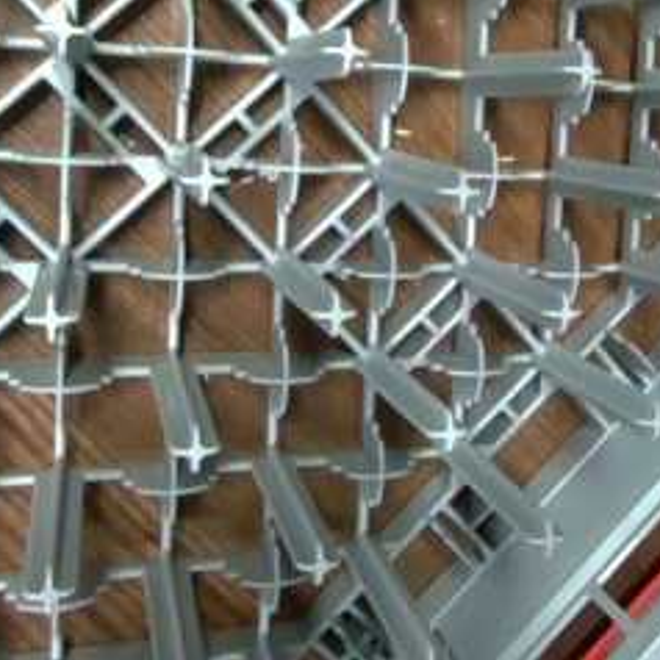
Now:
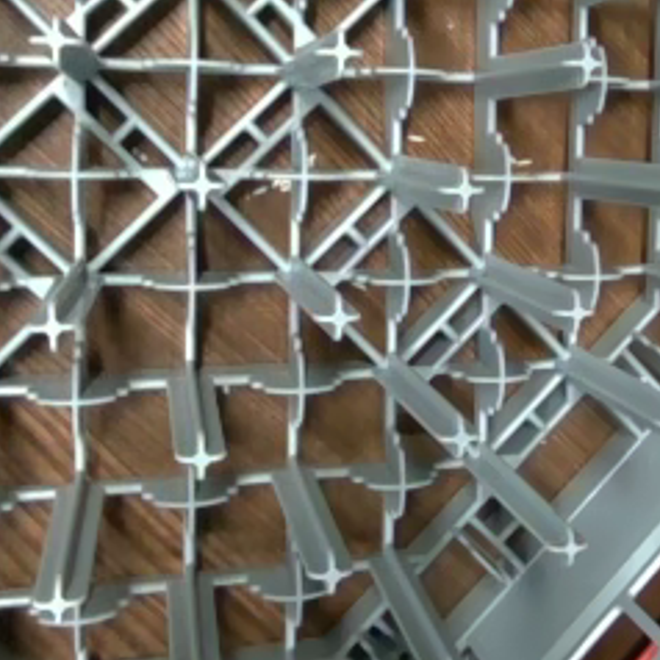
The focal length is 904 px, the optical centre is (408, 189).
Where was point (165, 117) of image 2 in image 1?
[153, 103]
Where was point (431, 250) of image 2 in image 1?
[414, 244]
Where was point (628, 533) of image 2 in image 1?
[597, 523]
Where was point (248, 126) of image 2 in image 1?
[238, 115]
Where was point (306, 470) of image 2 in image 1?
[286, 458]
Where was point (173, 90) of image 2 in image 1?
[162, 76]
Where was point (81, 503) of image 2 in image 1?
[63, 490]
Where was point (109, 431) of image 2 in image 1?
[88, 417]
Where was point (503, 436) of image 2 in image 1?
[478, 427]
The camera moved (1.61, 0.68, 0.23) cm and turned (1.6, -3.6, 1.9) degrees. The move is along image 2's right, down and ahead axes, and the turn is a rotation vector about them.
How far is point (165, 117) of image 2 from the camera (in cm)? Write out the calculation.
Match in image 1: (153, 103)
Lens distortion: small
With the camera's turn undone = (153, 103) rotated by (-1.6, 3.6, -1.9) degrees = (212, 137)
Disparity in x = 212 − 165 = 47 px
Pixels from centre = 212 − 408 = -196 px
Depth = (focal length × move right − pixels from centre × move ahead) / disparity = (904 × 1.61 − (-196) × 0.23) / 47 = (1455.44 − (-45.08)) / 47 = 1500.52 / 47 = 31.9 cm
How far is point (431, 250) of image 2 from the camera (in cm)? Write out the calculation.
Match in image 1: (414, 244)
Lens distortion: small
With the camera's turn undone = (414, 244) rotated by (-1.6, 3.6, -1.9) degrees = (473, 268)
Disparity in x = 473 − 431 = 42 px
Pixels from centre = 473 − 408 = 65 px
Depth = (focal length × move right − pixels from centre × move ahead) / disparity = (904 × 1.61 − 65 × 0.23) / 42 = (1455.44 − 14.95) / 42 = 1440.49 / 42 = 34.3 cm
